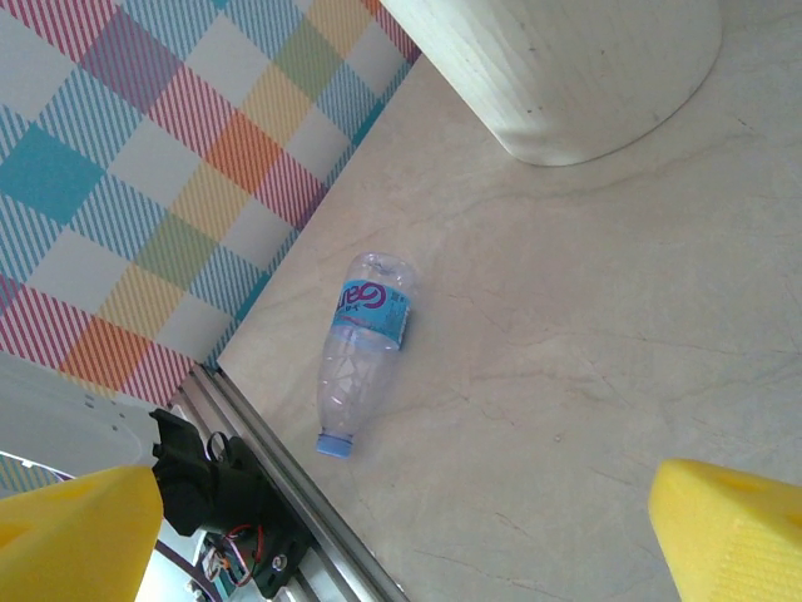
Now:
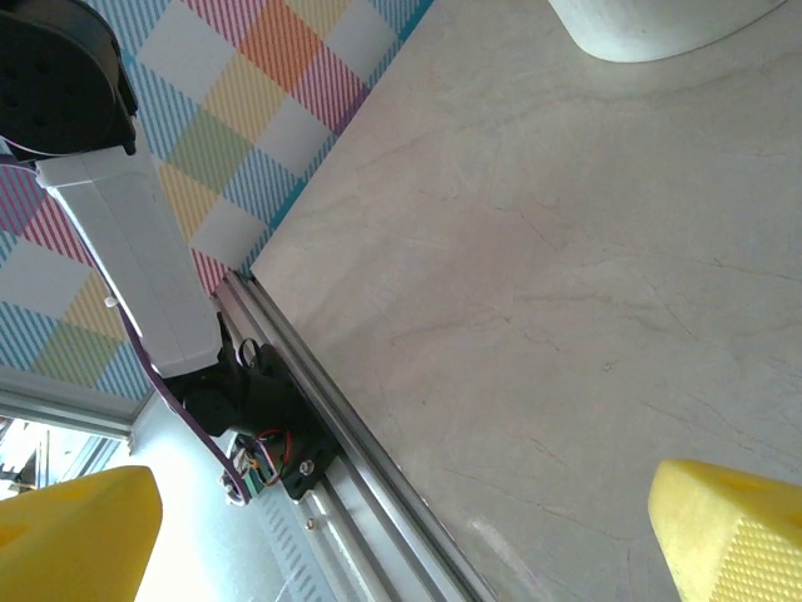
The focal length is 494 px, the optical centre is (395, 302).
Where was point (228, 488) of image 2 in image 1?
[197, 593]
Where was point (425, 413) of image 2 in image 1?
[395, 495]
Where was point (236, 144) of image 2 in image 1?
[202, 243]
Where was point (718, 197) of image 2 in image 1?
[636, 279]
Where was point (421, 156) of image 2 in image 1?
[378, 249]
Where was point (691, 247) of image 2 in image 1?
[618, 324]
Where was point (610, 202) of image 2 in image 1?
[547, 286]
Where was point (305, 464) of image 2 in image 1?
[277, 559]
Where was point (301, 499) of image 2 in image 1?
[274, 597]
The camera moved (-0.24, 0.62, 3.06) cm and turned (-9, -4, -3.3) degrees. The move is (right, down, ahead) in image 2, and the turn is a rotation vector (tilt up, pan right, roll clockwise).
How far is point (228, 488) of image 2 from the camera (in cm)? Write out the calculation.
Same point in image 1: (197, 593)
Lens distortion: small
Corrected for the turn = (197, 593) rotated by (9, 4, 3.3) degrees = (236, 482)
Disparity in x = 236 - 228 = 8 px, too small to triangulate
Depth ≈ 52.6 cm
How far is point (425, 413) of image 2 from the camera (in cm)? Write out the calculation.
Same point in image 1: (395, 495)
Lens distortion: small
Corrected for the turn = (395, 495) rotated by (9, 4, 3.3) degrees = (420, 411)
Disparity in x = 420 - 425 = -5 px, too small to triangulate
Depth ≈ 41.0 cm
